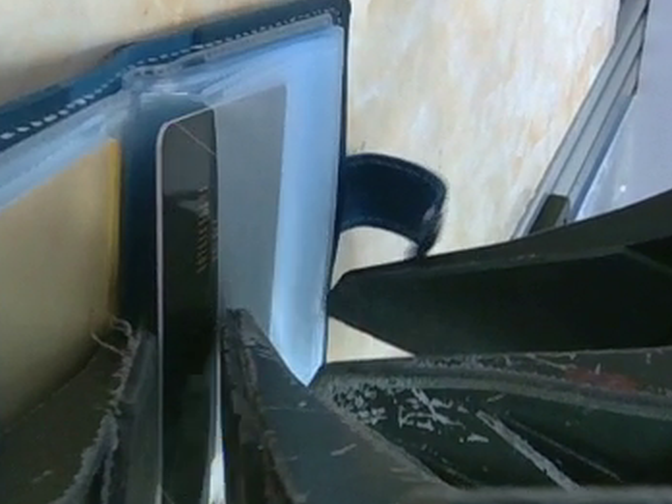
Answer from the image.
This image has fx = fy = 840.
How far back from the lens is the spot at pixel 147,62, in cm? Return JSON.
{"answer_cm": 13.1}
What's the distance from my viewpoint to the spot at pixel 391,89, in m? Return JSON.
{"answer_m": 0.238}
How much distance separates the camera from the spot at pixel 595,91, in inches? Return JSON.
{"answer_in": 20.5}
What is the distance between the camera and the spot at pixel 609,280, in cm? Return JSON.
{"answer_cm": 19.5}
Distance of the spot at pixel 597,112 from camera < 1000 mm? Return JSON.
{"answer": true}
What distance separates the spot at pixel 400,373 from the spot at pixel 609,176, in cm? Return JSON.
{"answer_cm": 45.7}
